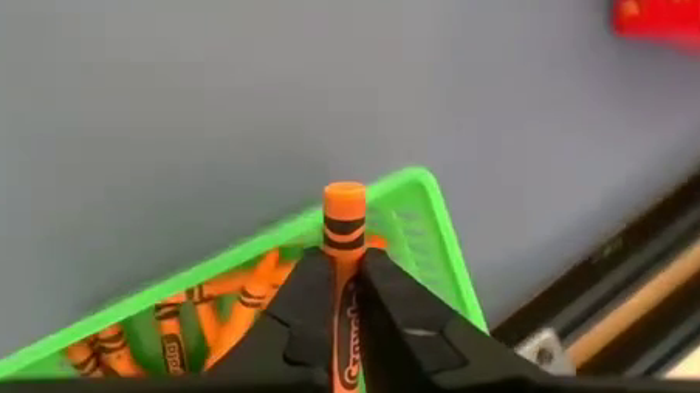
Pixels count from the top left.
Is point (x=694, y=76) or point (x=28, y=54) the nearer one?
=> Point (x=28, y=54).
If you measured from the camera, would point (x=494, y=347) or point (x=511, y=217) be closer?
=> Point (x=494, y=347).
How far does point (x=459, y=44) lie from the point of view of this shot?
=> Around 22.6 centimeters.
